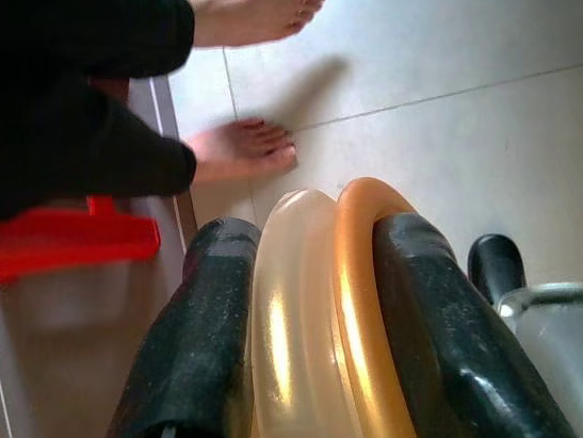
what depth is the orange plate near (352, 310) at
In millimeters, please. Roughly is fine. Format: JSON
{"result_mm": 69}
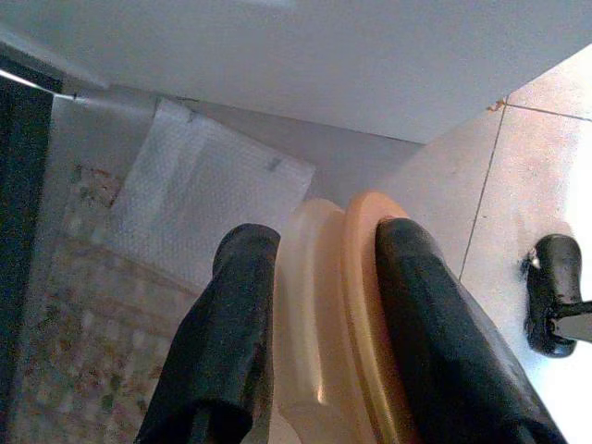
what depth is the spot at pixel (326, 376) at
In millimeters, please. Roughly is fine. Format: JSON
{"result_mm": 63}
